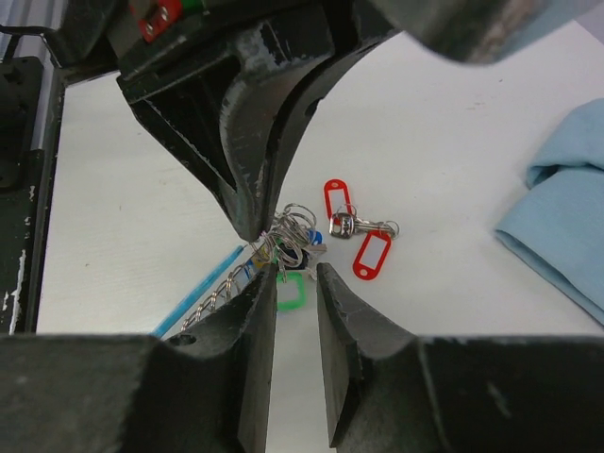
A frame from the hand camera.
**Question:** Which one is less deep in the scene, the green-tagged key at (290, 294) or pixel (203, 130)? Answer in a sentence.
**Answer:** The green-tagged key at (290, 294) and pixel (203, 130) differ in depth, and the closer of them is pixel (203, 130).

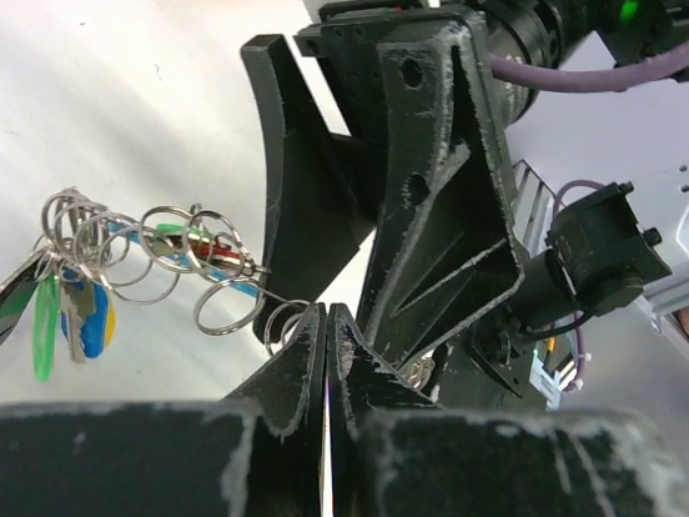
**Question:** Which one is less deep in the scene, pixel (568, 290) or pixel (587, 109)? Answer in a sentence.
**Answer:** Pixel (568, 290) and pixel (587, 109) differ in depth, and the closer of them is pixel (568, 290).

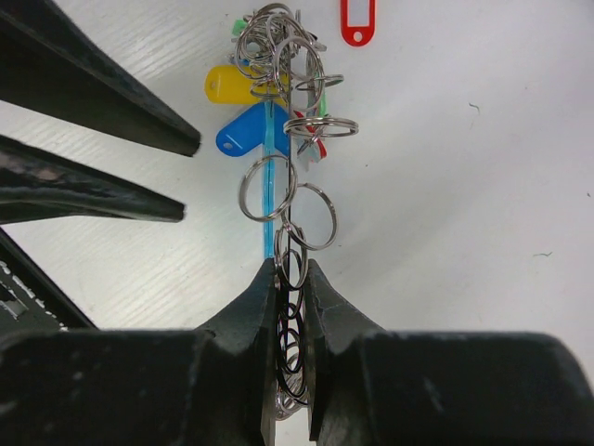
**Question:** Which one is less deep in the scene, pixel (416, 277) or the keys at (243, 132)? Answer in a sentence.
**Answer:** Pixel (416, 277) and the keys at (243, 132) differ in depth, and the closer of them is the keys at (243, 132).

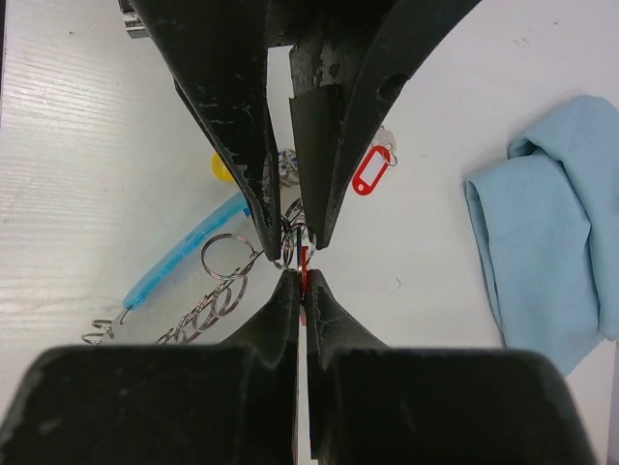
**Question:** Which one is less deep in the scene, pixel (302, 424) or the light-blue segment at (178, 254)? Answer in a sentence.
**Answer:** Pixel (302, 424) and the light-blue segment at (178, 254) differ in depth, and the closer of them is pixel (302, 424).

